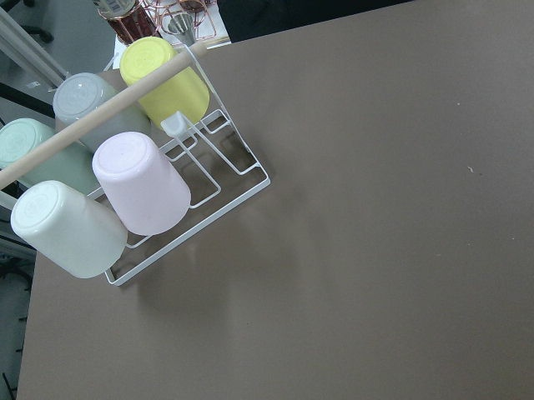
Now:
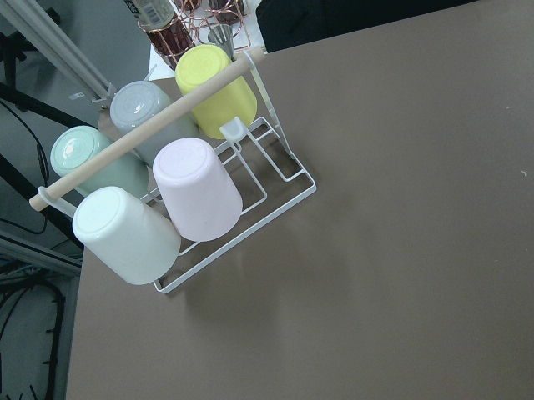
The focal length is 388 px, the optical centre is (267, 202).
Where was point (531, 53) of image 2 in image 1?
[483, 49]
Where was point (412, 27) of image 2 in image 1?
[370, 20]
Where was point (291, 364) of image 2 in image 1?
[238, 355]
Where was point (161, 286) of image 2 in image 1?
[114, 278]
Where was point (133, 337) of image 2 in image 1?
[86, 329]
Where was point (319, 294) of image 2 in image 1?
[268, 287]
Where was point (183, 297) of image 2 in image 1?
[136, 289]
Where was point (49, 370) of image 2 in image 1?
hidden
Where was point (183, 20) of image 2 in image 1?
[146, 7]
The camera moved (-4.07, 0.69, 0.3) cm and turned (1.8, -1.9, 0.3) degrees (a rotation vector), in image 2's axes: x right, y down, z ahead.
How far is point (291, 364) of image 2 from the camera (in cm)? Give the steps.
In image 1: (238, 355)
Lens distortion: small
Without the rotation = (238, 355) rotated by (-1.8, 1.9, -0.3) degrees = (251, 369)
Parallax in x = 251 − 291 = -40 px
Pixels from centre = 251 − 267 = -16 px
Depth = (focal length × move right − pixels from centre × move ahead) ÷ parallax = (388 × (-4.07) − (-16) × 0.3) ÷ (-40) = (-1579.16 − (-4.8)) ÷ (-40) = -1574.36 ÷ (-40) = 39.4 cm
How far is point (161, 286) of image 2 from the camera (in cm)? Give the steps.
In image 1: (114, 278)
Lens distortion: small
Without the rotation = (114, 278) rotated by (-1.8, 1.9, -0.3) degrees = (128, 290)
Parallax in x = 128 − 161 = -33 px
Pixels from centre = 128 − 267 = -139 px
Depth = (focal length × move right − pixels from centre × move ahead) ÷ parallax = (388 × (-4.07) − (-139) × 0.3) ÷ (-33) = (-1579.16 − (-41.7)) ÷ (-33) = -1537.46 ÷ (-33) = 46.6 cm
